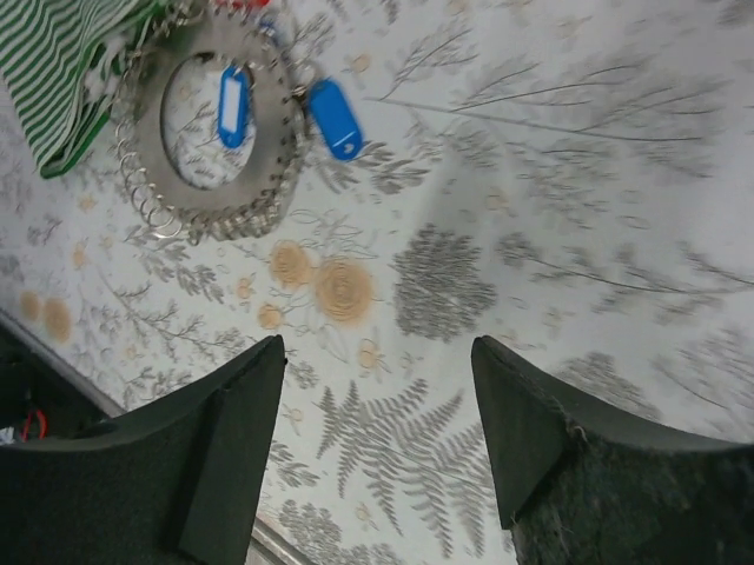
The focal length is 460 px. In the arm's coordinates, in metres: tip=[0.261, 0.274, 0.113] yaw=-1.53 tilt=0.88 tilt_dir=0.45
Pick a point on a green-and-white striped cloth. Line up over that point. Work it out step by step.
Green-and-white striped cloth: at (64, 47)
Where the gripper would land: (468, 307)
Gap right in the image ~ -0.297 m
Gap up in the image ~ 0.179 m
Image right, in the arm's axes = (cos(yaw), sin(yaw)) = (cos(-1.53), sin(-1.53)) = (0.041, -0.999)
Image up, in the arm's axes = (-sin(yaw), cos(yaw)) = (0.999, 0.041)
Move = gap right * image right + gap up * image up = -0.297 * (0.041, -0.999) + 0.179 * (0.999, 0.041) = (0.167, 0.304) m
Target = tip + move = (0.261, 0.274) + (0.167, 0.304) = (0.428, 0.578) m
Length of the move = sqrt(0.167**2 + 0.304**2) = 0.347 m
Already lined up (within 0.02 m)? 0.347 >= 0.02, so no
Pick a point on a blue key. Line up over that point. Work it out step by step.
Blue key: at (328, 105)
Where the gripper would land: (468, 307)
Gap right in the image ~ -0.080 m
Gap up in the image ~ 0.111 m
Image right, in the arm's axes = (cos(yaw), sin(yaw)) = (cos(-1.53), sin(-1.53)) = (0.041, -0.999)
Image up, in the arm's axes = (-sin(yaw), cos(yaw)) = (0.999, 0.041)
Move = gap right * image right + gap up * image up = -0.080 * (0.041, -0.999) + 0.111 * (0.999, 0.041) = (0.108, 0.084) m
Target = tip + move = (0.261, 0.274) + (0.108, 0.084) = (0.369, 0.358) m
Length of the move = sqrt(0.108**2 + 0.084**2) = 0.137 m
Already lined up (within 0.02 m)? 0.137 >= 0.02, so no
